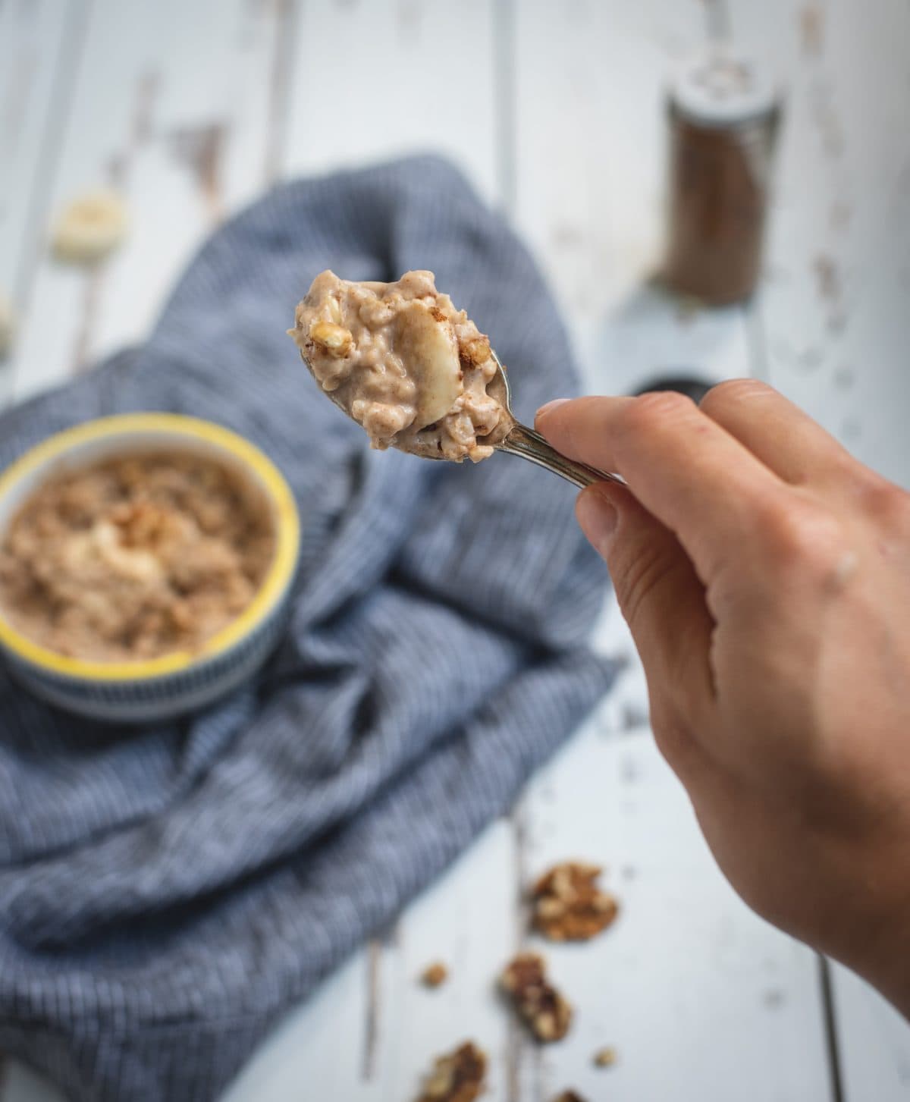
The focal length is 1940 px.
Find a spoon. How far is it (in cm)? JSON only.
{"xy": [516, 437], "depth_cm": 52.2}
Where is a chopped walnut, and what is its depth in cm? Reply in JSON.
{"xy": [537, 997], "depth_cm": 60.3}
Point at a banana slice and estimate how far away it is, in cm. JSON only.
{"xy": [428, 362], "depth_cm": 51.0}
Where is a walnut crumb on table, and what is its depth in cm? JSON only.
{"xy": [572, 902], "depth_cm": 62.1}
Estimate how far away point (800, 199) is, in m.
0.828
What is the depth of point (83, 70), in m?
0.902
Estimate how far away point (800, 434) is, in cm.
47.1
